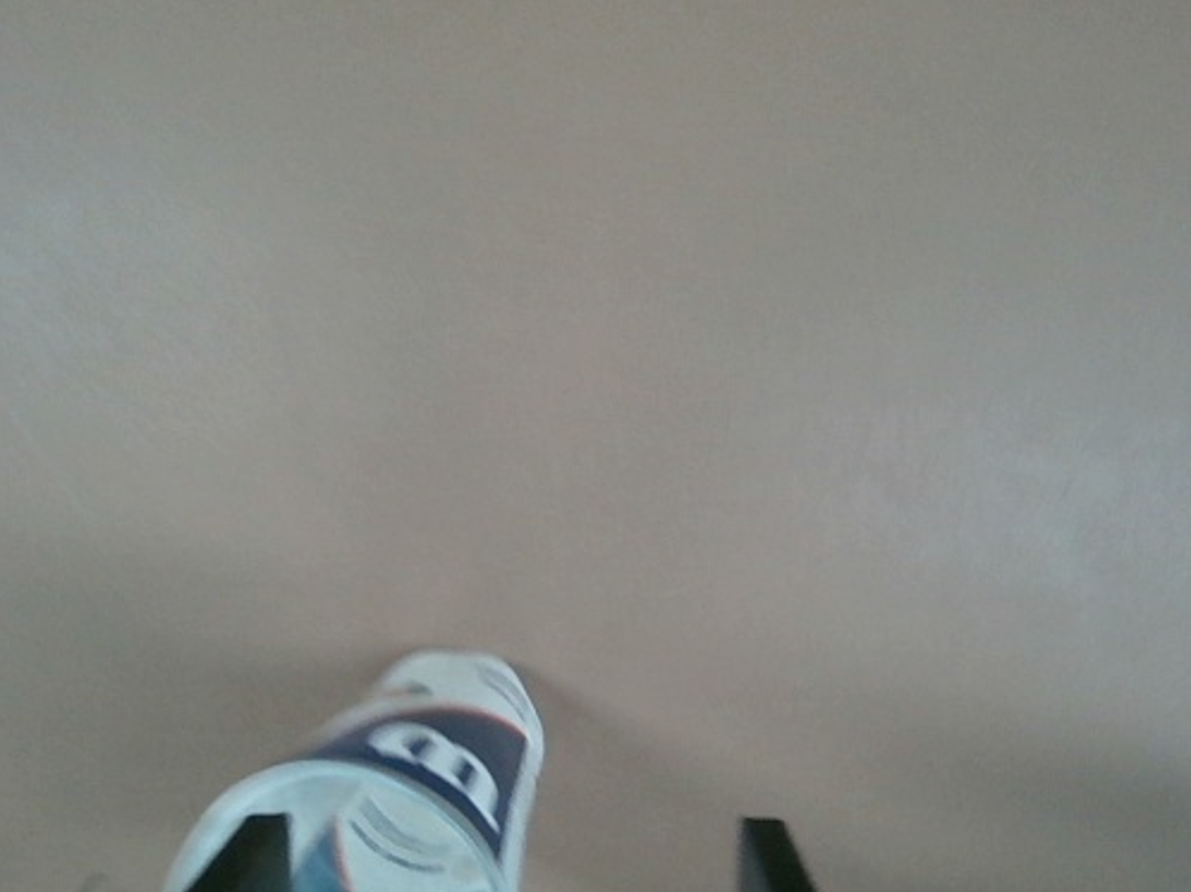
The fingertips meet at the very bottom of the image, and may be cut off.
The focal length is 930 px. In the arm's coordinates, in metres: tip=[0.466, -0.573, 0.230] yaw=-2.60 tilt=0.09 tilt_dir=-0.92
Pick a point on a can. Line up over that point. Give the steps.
Can: at (407, 804)
Where the gripper would land: (555, 678)
Error right in the image ≈ -0.027 m
Error up in the image ≈ 0.001 m
Image right, in the arm's axes = (cos(yaw), sin(yaw)) = (cos(-2.60), sin(-2.60)) = (-0.857, -0.516)
Image up, in the arm's axes = (-sin(yaw), cos(yaw)) = (0.516, -0.857)
Move = error right × image right + error up × image up = -0.027 × (-0.857, -0.516) + 0.001 × (0.516, -0.857) = (0.024, 0.013) m
New position = tip + move = (0.466, -0.573) + (0.024, 0.013) = (0.490, -0.560) m
Distance to move = √(0.024² + 0.013²) = 0.027 m
Lined up before moving (within 0.02 m)? 0.027 ≥ 0.02, so no
